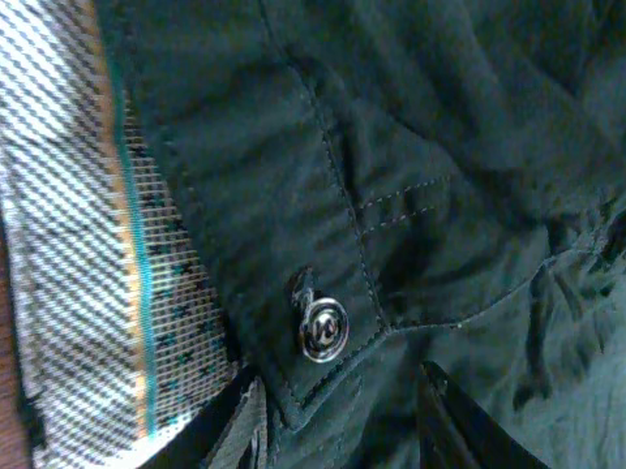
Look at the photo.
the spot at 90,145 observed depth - 7.7 centimetres
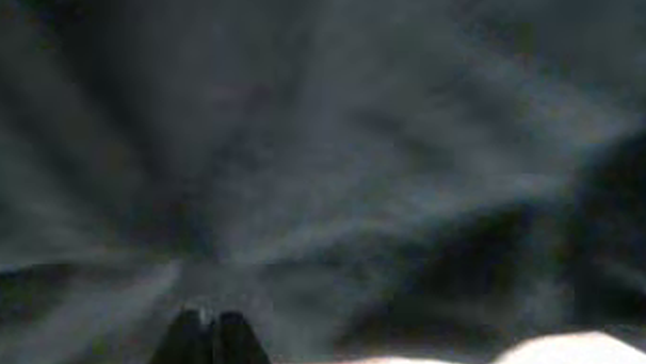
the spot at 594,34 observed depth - 12.7 centimetres
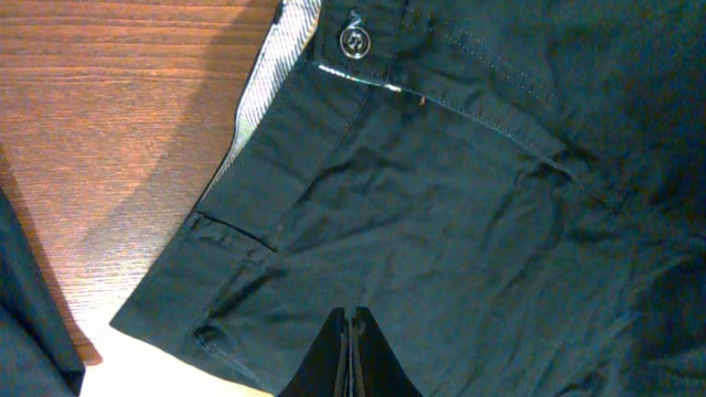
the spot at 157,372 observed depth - 24.7 centimetres
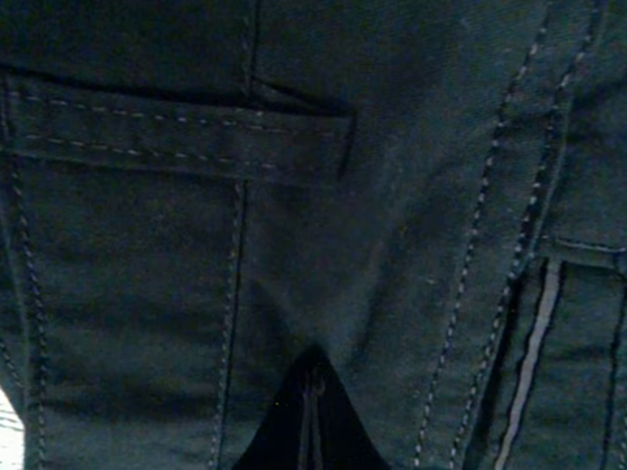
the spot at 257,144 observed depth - 9.4 centimetres
